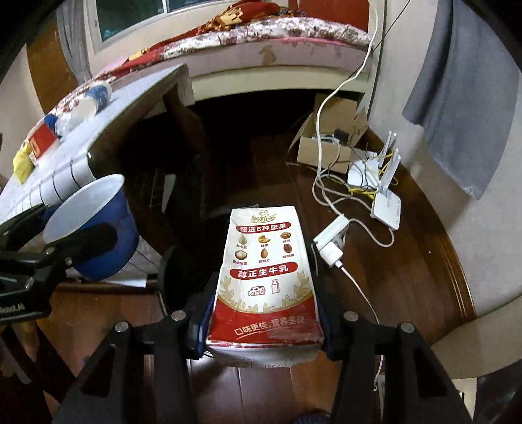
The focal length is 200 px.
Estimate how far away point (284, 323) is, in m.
0.08
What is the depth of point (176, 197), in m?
0.58
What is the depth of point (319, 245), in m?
0.48
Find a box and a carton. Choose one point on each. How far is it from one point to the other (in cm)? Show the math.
Box: pixel (330, 147), depth ~ 64.1 cm
Carton: pixel (266, 277), depth ~ 10.3 cm
Difference in the image plane ~ 38.0 cm
Depth difference = 64.1 - 10.3 = 53.8 cm
Total distance = sqrt(difference in the image plane**2 + depth difference**2) = sqrt(38.0**2 + 53.8**2) = 65.9 cm
